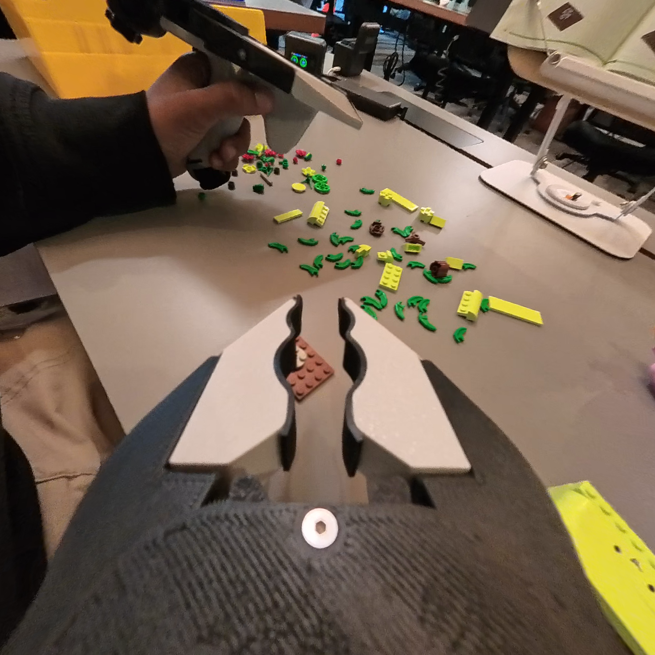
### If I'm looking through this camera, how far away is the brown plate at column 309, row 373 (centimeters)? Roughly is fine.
About 19 centimeters.

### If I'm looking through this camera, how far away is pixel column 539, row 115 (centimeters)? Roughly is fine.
About 321 centimeters.

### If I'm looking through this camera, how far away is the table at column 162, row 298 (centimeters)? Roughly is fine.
About 21 centimeters.

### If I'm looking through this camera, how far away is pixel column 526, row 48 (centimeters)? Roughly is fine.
About 35 centimeters.

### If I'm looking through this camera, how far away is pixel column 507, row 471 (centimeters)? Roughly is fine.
About 6 centimeters.

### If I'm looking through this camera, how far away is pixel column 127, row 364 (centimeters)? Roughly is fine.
About 18 centimeters.

